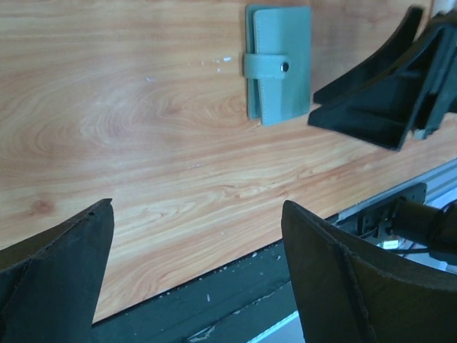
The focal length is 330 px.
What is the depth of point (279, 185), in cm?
37.4
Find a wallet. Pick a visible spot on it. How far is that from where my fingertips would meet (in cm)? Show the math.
Where the fingertips would meet: at (196, 205), depth ~ 14.9 cm
Wallet: at (276, 62), depth ~ 30.3 cm
Forward = object depth - fingertip depth = 30.3 - 14.9 = 15.4 cm
Right of the fingertips ~ 7.4 cm
Down from the fingertips ~ -11.5 cm
Distance = sqrt(forward**2 + right**2 + down**2) = sqrt(15.4**2 + 7.4**2 + (-11.5)**2) = 20.6 cm
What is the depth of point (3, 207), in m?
0.222
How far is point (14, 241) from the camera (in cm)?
23.1
